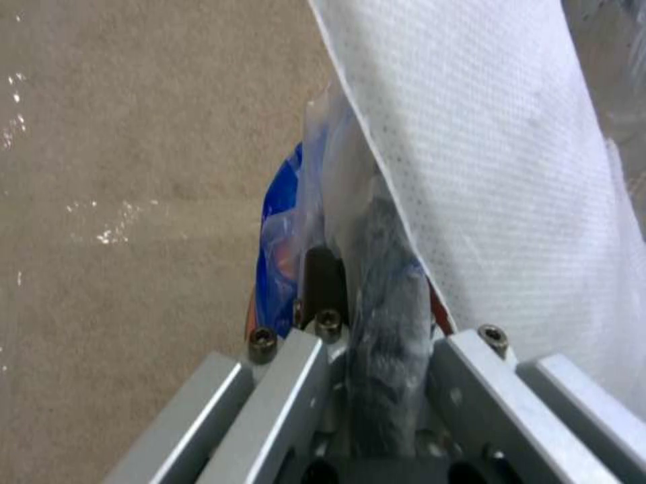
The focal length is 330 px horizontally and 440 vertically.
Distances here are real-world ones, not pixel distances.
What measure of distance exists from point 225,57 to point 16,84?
0.268m

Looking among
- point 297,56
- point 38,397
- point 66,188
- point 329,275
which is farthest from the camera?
point 297,56

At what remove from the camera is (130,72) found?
18.47 inches

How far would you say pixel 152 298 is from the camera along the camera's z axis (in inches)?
15.62

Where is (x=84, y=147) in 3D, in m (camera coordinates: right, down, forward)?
(-0.305, -0.089, 0.417)

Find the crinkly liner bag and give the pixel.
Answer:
(349, 222)

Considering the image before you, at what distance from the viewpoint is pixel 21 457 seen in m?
0.315

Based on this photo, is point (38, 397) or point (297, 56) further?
point (297, 56)

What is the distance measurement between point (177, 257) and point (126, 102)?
0.185 metres

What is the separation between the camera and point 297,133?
54.9cm

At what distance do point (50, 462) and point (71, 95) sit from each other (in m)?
0.330

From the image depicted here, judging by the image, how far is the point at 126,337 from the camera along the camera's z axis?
375mm

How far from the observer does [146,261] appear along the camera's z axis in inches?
15.96

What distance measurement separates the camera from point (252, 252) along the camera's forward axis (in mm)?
461

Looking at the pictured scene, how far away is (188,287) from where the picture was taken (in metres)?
0.417

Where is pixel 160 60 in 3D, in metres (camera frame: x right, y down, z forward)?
(-0.245, -0.203, 0.492)

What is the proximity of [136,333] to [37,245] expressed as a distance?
130 mm

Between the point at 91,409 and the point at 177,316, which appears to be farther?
the point at 177,316
